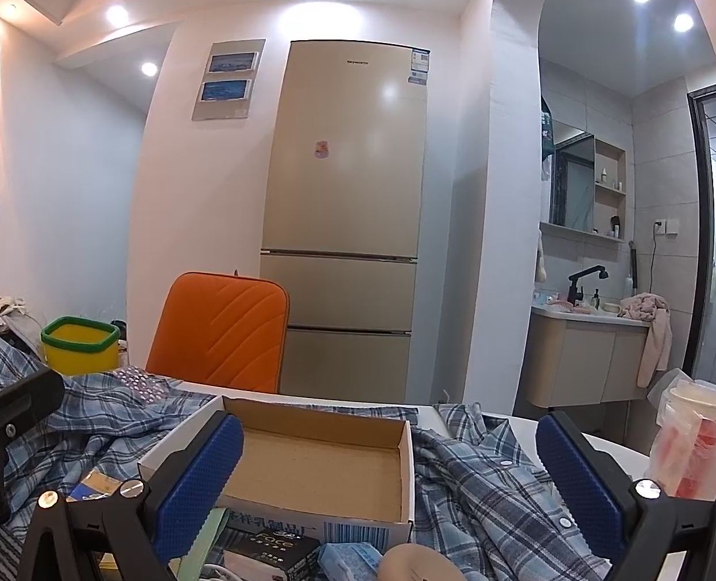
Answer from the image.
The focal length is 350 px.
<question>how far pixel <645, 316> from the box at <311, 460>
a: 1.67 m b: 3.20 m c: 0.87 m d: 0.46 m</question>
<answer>a</answer>
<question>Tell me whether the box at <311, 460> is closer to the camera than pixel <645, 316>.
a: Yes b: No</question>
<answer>a</answer>
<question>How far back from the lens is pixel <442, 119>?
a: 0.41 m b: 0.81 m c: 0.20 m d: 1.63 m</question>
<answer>d</answer>
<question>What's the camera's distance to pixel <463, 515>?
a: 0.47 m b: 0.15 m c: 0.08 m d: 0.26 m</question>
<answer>d</answer>
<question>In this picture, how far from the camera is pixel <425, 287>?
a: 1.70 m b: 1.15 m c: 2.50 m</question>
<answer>a</answer>
